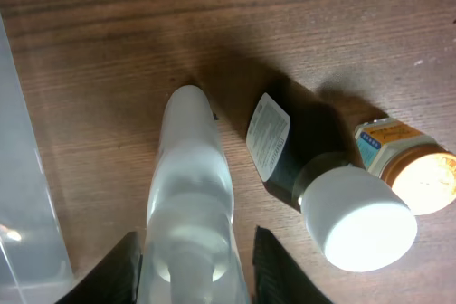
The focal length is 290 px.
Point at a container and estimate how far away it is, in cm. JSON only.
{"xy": [422, 171], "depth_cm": 15.1}
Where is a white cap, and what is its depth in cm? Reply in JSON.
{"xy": [360, 219], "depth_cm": 8.7}
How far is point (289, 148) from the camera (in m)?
0.126
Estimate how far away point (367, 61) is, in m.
0.177
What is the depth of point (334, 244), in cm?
9.1
